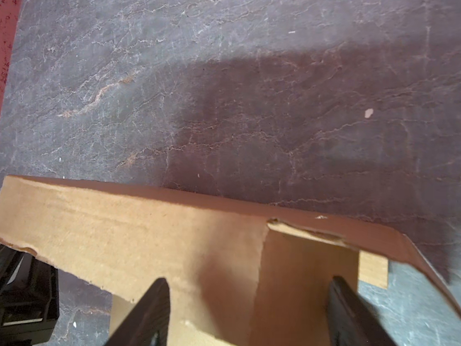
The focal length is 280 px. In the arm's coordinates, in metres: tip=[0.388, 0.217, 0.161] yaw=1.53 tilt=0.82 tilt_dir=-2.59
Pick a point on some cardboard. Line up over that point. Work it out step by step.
Cardboard: at (247, 260)
Going straight down, the gripper lands at: (240, 295)
Error right in the picture: about 0.004 m
Error up in the picture: about 0.011 m
Picture right, in the arm's axes = (cos(yaw), sin(yaw)) = (cos(1.53), sin(1.53)) = (0.041, 0.999)
Picture up, in the arm's axes = (-sin(yaw), cos(yaw)) = (-0.999, 0.041)
Move = error right * picture right + error up * picture up = 0.004 * (0.041, 0.999) + 0.011 * (-0.999, 0.041) = (-0.011, 0.004) m
New position = tip + move = (0.388, 0.217) + (-0.011, 0.004) = (0.377, 0.221) m
Length of the move = sqrt((-0.011)^2 + 0.004^2) = 0.012 m
Lined up already (within 0.02 m)? 0.012 < 0.02, so yes
